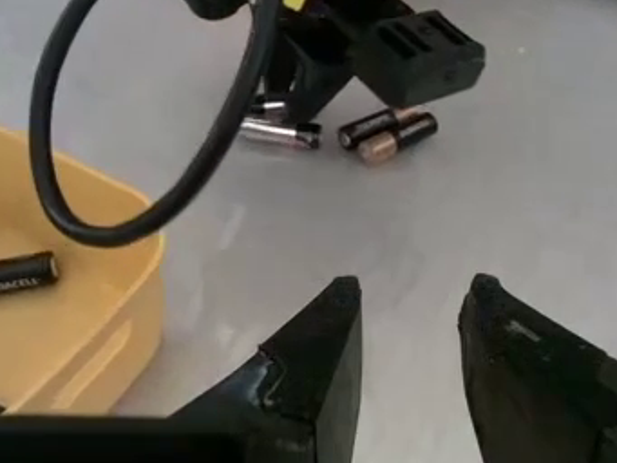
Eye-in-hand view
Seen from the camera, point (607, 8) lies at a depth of 453 millimetres.
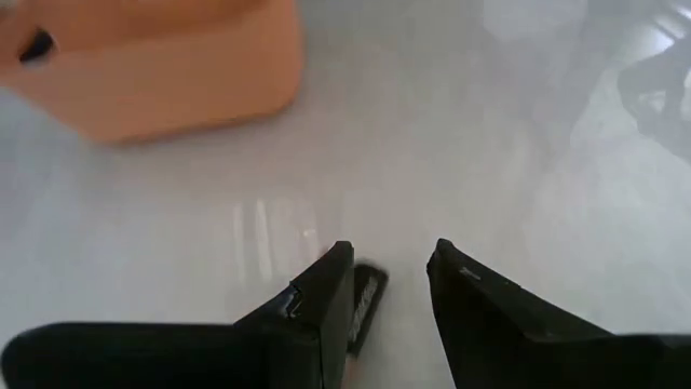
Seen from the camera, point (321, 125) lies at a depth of 195 millimetres.
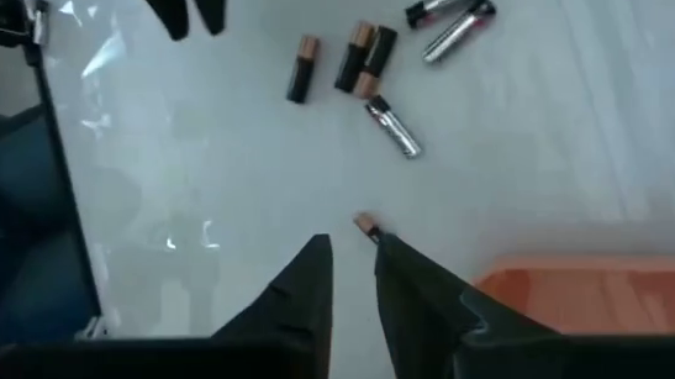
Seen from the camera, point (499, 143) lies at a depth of 265 millimetres.
